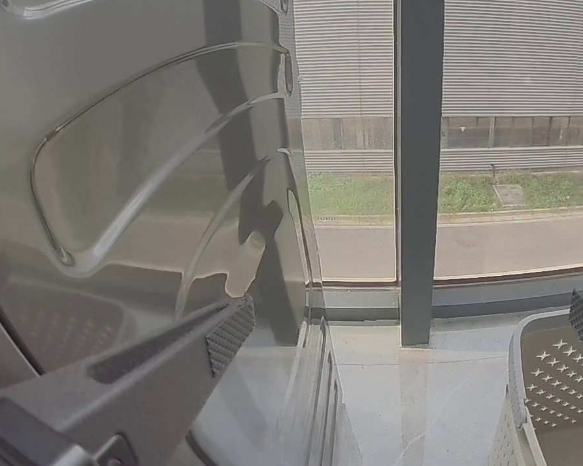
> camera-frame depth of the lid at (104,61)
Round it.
4 in
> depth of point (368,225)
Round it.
30 in
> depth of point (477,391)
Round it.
25 in
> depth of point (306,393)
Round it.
17 in
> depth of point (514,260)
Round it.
30 in
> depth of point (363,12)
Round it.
20 in
